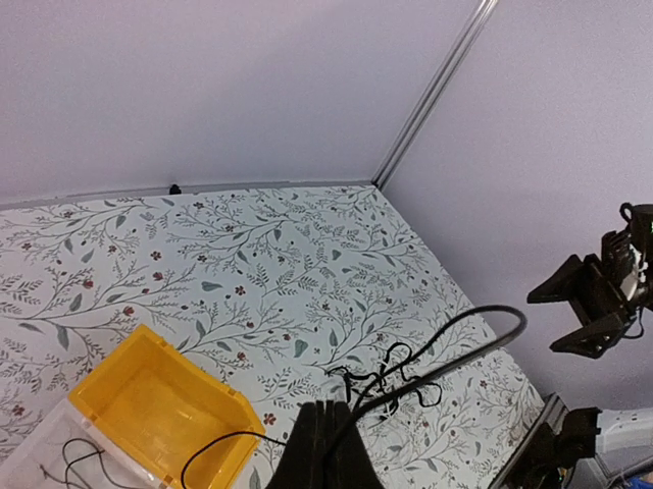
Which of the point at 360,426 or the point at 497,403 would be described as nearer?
the point at 360,426

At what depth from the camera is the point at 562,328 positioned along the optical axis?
625mm

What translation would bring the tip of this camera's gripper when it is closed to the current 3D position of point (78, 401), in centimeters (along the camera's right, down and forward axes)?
(-22.9, 10.0, 15.1)

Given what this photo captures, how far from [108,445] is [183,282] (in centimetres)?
27.8

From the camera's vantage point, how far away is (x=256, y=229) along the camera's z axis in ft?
2.048

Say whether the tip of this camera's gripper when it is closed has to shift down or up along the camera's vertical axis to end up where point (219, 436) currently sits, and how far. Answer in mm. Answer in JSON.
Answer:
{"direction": "down", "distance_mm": 178}

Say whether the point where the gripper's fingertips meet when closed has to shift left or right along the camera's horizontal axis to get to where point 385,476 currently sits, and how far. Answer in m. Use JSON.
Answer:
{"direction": "right", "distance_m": 0.083}

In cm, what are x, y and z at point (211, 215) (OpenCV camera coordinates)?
(-20.0, -4.3, 60.2)

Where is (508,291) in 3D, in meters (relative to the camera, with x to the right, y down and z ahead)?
(0.431, 0.122, 0.725)

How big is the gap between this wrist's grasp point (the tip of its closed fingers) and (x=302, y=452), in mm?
28

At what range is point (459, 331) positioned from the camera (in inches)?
25.72

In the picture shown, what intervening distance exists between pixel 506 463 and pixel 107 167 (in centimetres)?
86.4

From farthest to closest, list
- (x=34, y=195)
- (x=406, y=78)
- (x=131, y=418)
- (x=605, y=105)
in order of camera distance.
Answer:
(x=406, y=78)
(x=605, y=105)
(x=34, y=195)
(x=131, y=418)

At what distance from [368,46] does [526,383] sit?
30.71 inches

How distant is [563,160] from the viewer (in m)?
0.590

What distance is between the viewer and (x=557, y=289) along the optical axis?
344 millimetres

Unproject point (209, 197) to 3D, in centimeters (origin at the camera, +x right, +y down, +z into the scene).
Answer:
(-21.5, -8.1, 63.3)

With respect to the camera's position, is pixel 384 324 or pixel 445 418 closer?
pixel 445 418

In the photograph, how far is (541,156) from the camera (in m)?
0.628

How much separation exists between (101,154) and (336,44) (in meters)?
0.461

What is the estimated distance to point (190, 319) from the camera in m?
0.447

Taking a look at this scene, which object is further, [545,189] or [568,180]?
[545,189]

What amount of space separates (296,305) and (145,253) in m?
0.251

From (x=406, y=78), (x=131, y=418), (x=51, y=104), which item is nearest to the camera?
(x=131, y=418)

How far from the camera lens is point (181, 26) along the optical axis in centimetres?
41.5

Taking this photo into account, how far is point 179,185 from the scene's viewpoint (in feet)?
2.071

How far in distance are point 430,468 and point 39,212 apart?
0.726 meters
